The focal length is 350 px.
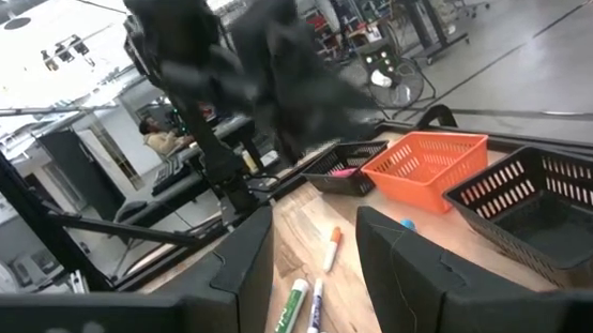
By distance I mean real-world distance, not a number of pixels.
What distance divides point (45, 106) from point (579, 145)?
4.406 m

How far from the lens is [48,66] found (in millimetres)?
3513

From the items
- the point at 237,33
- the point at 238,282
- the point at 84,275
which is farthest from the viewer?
the point at 84,275

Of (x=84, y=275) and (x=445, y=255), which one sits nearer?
(x=445, y=255)

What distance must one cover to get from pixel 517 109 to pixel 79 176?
3.801m

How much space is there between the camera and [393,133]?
30.25 inches

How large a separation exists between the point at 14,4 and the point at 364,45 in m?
3.616

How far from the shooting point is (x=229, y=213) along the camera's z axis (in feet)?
2.514

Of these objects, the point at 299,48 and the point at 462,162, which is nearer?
the point at 299,48

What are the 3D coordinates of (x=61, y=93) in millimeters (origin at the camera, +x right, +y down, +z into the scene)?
(-2545, -788, 3598)

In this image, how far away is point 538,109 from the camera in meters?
2.302

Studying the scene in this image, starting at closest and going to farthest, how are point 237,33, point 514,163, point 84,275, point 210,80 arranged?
1. point 237,33
2. point 210,80
3. point 514,163
4. point 84,275

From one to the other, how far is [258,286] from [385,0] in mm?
4375

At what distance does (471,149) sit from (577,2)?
4.318 metres

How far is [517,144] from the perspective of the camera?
1.516ft

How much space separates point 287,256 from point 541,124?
221.2 centimetres

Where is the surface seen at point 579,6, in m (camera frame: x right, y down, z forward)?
(2.840, -1.605, 3.536)

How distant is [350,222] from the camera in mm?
537

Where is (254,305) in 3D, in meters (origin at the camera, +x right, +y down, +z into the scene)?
(-0.009, 0.029, 0.072)

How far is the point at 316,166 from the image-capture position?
29.40 inches

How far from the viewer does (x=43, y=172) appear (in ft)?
11.162

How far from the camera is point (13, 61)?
339.3 cm

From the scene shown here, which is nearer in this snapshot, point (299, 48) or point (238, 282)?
point (238, 282)
